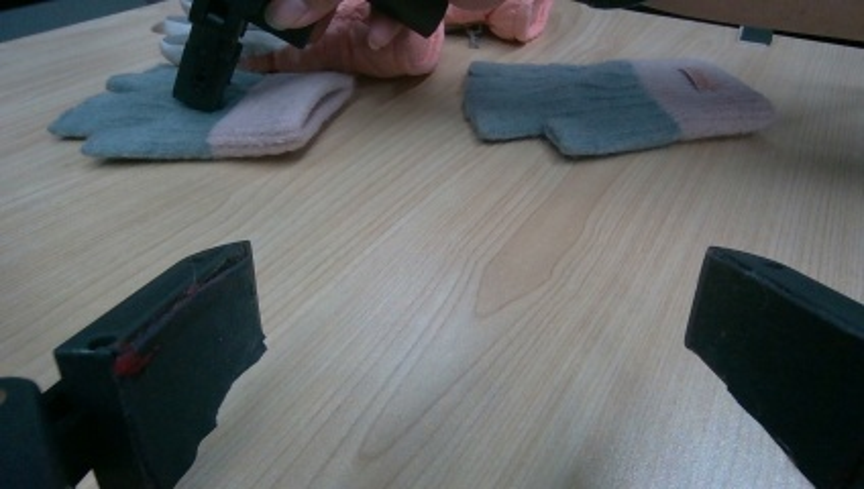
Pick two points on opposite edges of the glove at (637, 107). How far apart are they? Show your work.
True size ≈ 16.8 cm
Edge pixels: (463, 109), (771, 106)
Size in the image = √((771 - 463)² + (109 - 106)²) = 308 px
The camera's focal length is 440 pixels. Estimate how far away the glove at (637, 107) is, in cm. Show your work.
Depth = focal length · true size / size in the image = 440 · 16.8 / 308 = 24.0 cm
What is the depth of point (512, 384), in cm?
13.5
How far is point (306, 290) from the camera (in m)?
0.163
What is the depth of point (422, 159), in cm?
22.6
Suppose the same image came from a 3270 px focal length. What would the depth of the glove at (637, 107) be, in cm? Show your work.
Depth = focal length · true size / size in the image = 3270 · 16.8 / 308 = 178.4 cm
